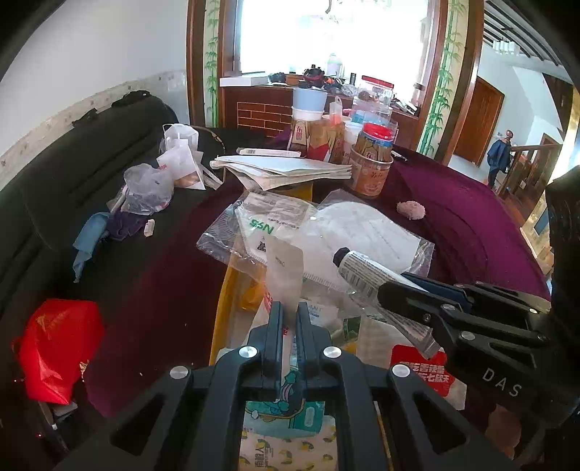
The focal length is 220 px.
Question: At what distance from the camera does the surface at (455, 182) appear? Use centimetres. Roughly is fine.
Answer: About 57 cm

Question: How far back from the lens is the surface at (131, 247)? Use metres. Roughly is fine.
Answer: About 0.70 m

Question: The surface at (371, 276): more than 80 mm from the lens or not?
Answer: Yes

